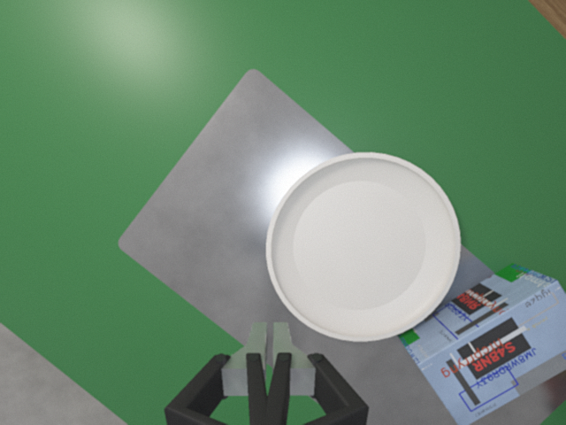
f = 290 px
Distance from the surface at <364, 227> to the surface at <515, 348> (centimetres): 14.4 centimetres
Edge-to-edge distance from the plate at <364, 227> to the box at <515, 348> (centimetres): 0.7 centimetres
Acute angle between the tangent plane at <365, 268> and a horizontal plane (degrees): 0 deg
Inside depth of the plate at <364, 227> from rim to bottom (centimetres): 1.2 centimetres
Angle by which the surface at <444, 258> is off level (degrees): 32 deg
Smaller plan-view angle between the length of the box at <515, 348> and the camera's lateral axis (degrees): 35 deg
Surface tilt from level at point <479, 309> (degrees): 90 deg
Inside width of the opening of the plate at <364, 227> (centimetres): 15.8 centimetres
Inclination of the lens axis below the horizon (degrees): 83 deg
